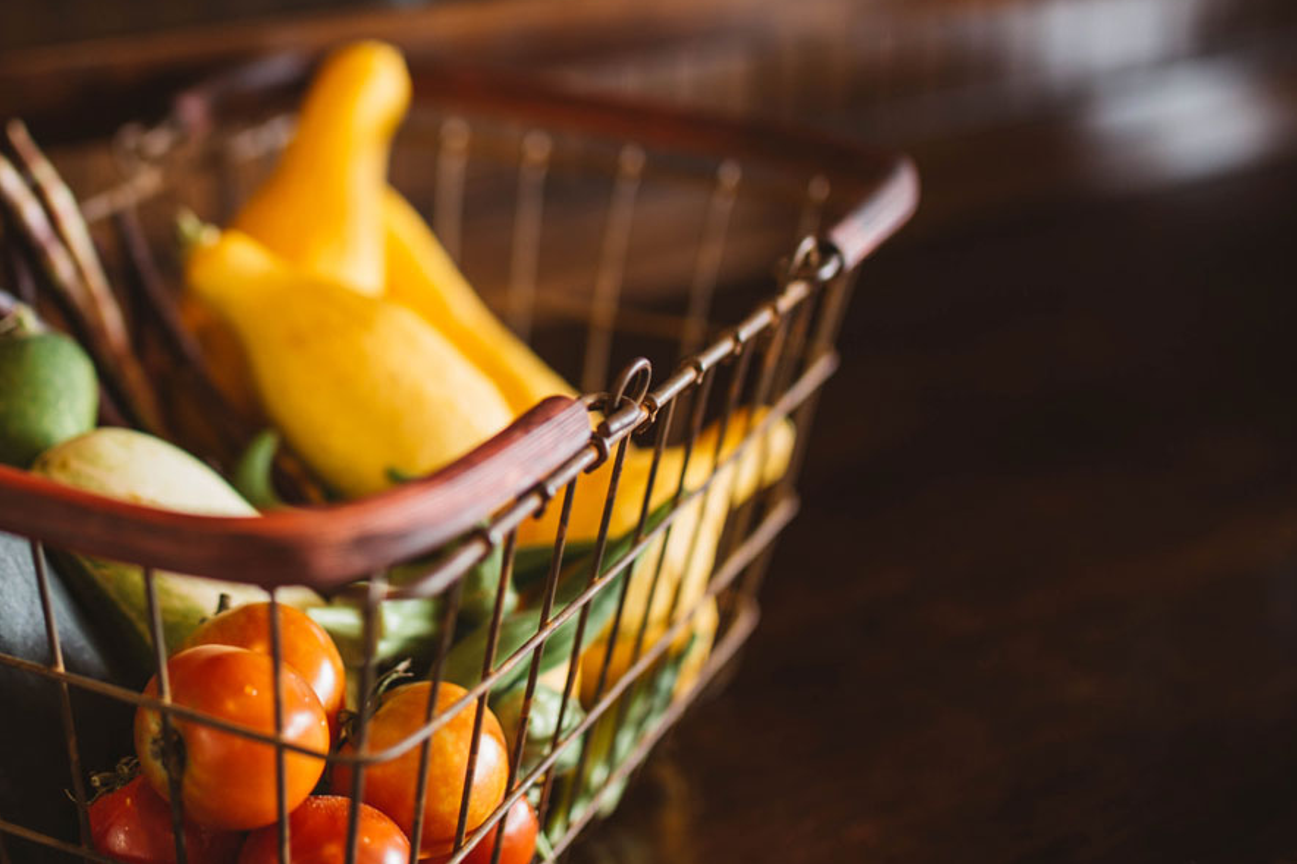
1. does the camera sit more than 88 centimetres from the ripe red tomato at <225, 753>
no
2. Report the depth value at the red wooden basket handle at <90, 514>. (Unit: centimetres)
~55.5 centimetres
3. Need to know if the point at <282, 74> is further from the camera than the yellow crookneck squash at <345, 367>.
yes
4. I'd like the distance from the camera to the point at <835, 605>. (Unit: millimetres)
~975 millimetres
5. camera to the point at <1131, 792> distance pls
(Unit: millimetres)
~834 millimetres
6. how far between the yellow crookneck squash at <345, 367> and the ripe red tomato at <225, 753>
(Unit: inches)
~9.3 inches
